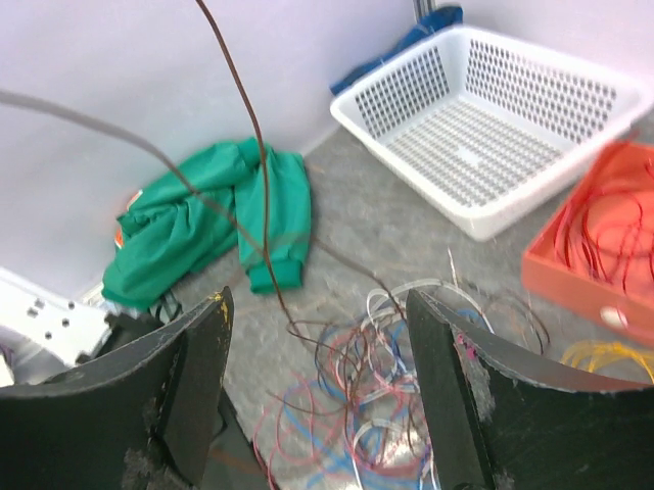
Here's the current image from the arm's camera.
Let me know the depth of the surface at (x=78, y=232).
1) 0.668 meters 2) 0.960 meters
1) 0.668 meters

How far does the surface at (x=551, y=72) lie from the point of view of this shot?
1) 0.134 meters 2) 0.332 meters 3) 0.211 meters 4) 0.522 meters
4) 0.522 meters

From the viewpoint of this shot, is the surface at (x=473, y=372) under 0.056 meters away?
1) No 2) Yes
1) No

